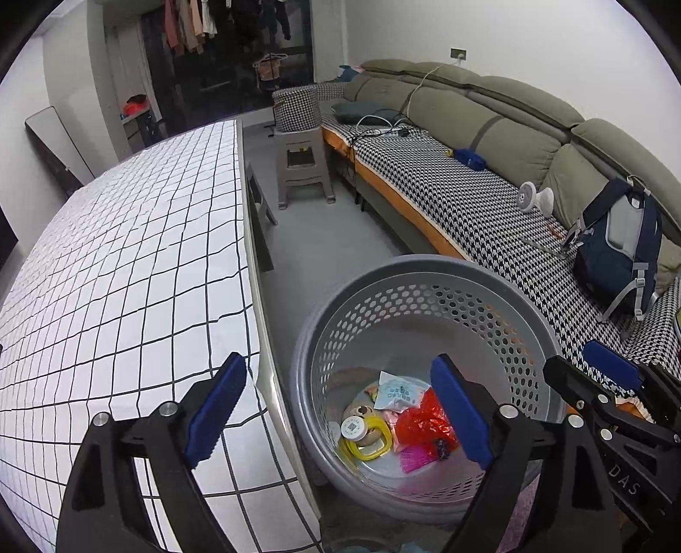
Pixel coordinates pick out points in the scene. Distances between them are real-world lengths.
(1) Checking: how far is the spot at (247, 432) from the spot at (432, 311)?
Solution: The spot at (247, 432) and the spot at (432, 311) are 26.7 centimeters apart.
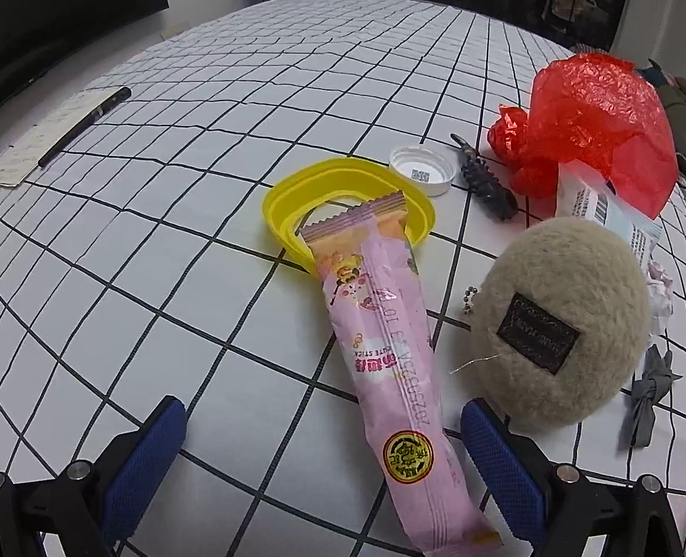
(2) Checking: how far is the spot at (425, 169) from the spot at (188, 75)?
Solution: The spot at (425, 169) and the spot at (188, 75) are 30.4 centimeters apart.
